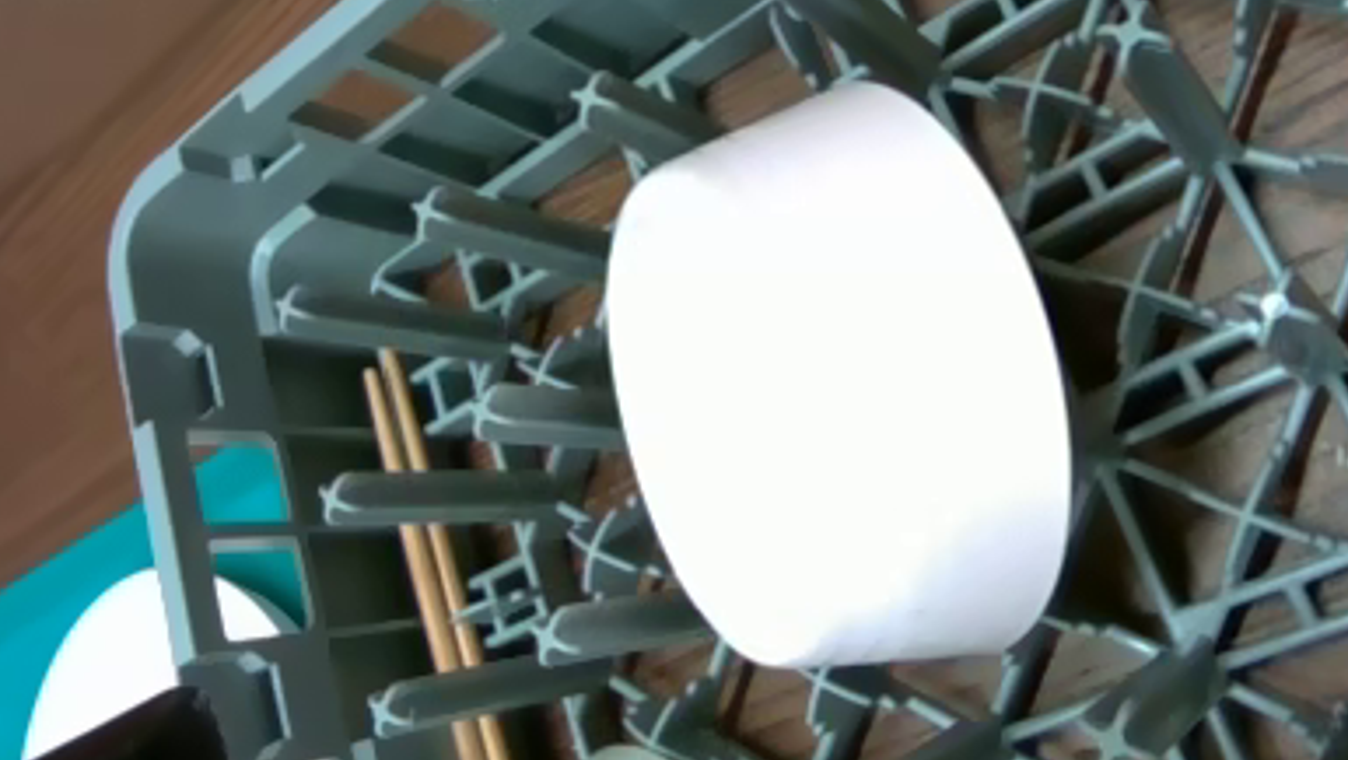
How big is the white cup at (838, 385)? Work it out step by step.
True span ≈ 10.4 cm
Edge pixels: (763, 123), (915, 655)
Apparent span = sqrt((915 - 763)^2 + (655 - 123)^2) = 553 px
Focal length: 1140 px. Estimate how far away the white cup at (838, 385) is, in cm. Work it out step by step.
Distance = focal length * true span / apparent span = 1140 * 10.4 / 553 = 21.4 cm
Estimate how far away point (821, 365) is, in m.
0.208
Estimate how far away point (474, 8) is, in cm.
28.9
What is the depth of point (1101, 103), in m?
0.275
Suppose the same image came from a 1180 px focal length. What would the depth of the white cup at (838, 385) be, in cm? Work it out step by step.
Distance = focal length * true span / apparent span = 1180 * 10.4 / 553 = 22.2 cm
